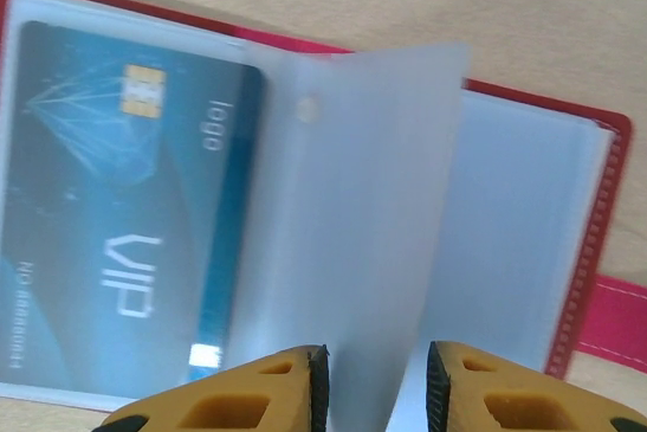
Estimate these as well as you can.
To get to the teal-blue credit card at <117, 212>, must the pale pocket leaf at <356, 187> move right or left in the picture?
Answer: left
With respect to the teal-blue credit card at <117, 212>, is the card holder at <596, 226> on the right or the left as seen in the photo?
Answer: right
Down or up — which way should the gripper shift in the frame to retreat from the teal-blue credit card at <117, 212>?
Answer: down
